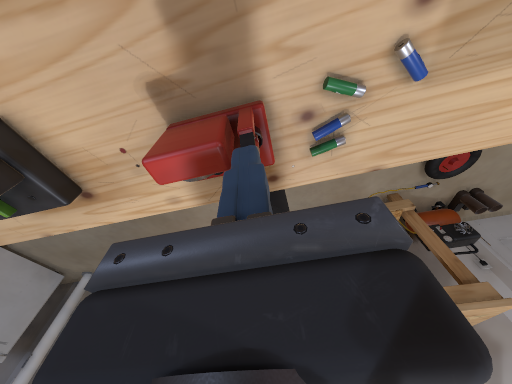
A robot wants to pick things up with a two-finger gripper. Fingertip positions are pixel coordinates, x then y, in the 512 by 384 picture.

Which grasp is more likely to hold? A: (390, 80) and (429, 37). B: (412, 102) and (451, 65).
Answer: A

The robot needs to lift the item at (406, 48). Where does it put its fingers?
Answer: [[392, 75], [426, 43]]

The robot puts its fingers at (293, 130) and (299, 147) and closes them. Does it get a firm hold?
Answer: No

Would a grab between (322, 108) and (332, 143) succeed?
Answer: No

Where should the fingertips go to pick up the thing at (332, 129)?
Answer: [[298, 138], [362, 111]]

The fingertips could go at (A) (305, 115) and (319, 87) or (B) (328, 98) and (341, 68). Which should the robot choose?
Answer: B

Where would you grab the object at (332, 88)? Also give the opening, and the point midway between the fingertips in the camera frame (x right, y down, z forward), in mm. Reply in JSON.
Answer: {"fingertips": [[335, 102], [351, 68]], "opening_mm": 37, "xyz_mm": [105, -128, 220]}

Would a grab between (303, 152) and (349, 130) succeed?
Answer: Yes

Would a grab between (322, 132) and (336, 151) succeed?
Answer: No

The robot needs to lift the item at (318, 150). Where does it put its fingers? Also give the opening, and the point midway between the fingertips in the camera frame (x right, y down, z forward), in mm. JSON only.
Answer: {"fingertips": [[298, 155], [356, 131]], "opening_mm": 85, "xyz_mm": [104, -72, 270]}

